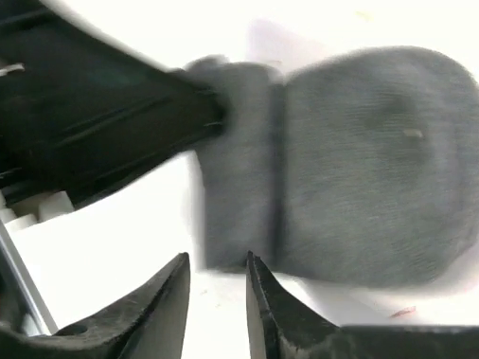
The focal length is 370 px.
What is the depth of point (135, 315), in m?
0.086
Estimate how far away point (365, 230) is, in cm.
14.7
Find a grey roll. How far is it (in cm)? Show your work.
Location: (394, 143)
Endpoints: (384, 286), (397, 48)
Size in pixels = √((397 − 384)² + (286 − 48)²) = 238 px
Actual size ≈ 9.1 cm
Distance = focal length × actual size / size in pixels = 370 × 9.1 / 238 = 14.1 cm
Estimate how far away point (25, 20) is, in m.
0.111
